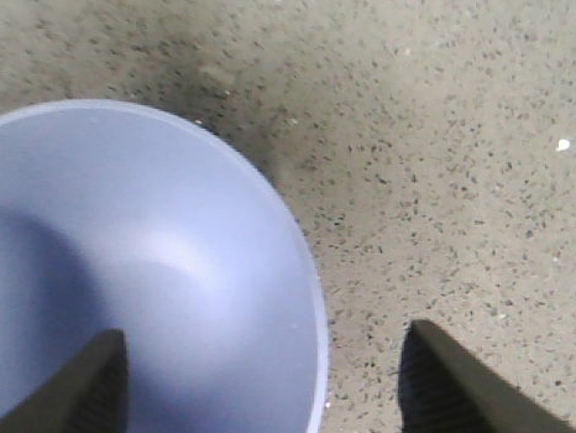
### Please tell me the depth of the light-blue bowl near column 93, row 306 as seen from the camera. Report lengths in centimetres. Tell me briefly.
About 24.2 cm.

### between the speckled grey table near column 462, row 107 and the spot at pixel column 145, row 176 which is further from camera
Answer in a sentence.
It would be the speckled grey table near column 462, row 107.

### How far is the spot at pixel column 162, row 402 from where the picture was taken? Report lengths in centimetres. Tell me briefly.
Approximately 23.8 cm.

